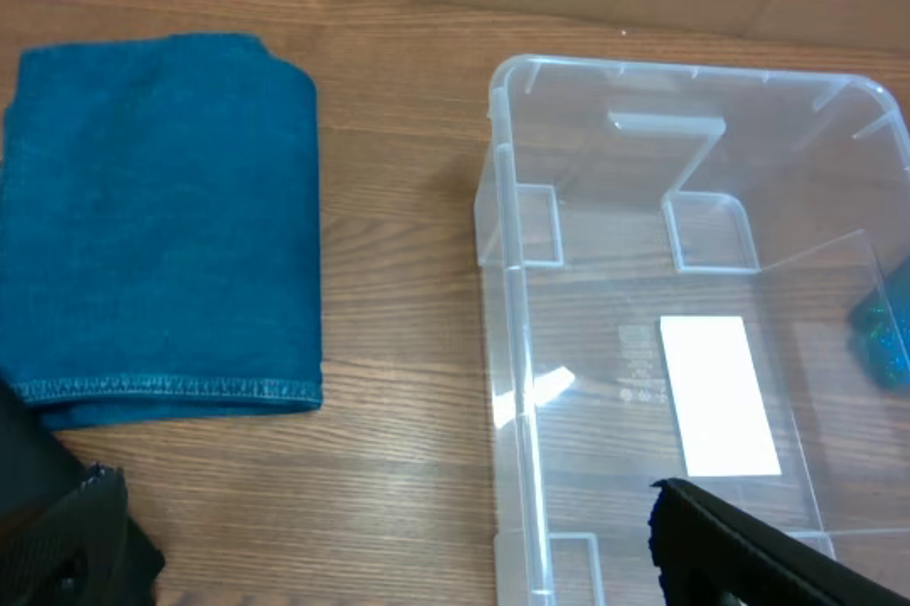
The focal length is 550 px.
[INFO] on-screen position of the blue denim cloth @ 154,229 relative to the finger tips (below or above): above
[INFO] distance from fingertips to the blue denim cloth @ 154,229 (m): 0.328
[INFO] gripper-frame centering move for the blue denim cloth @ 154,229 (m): left: 0.158, down: 0.045
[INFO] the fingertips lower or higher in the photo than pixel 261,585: higher
